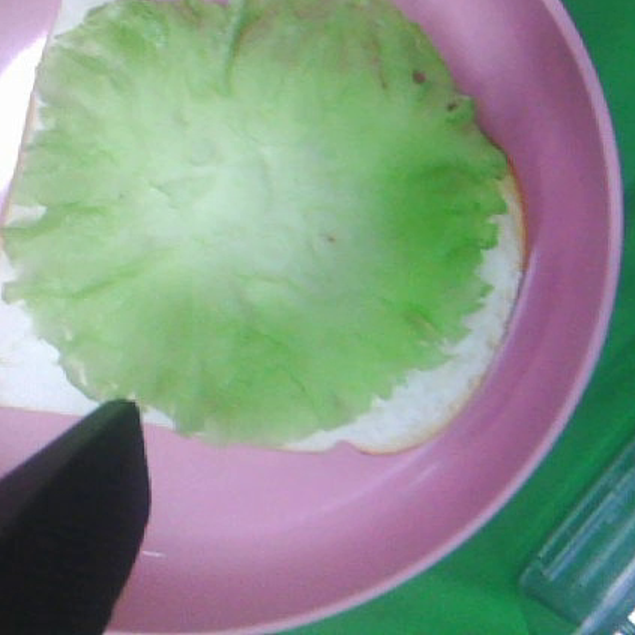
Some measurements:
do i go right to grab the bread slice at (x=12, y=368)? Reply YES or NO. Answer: NO
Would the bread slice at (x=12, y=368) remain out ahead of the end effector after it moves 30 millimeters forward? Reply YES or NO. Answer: YES
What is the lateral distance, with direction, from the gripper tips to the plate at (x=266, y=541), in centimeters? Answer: left: 3 centimeters
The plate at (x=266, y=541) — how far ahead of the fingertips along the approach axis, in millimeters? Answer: approx. 76 millimeters
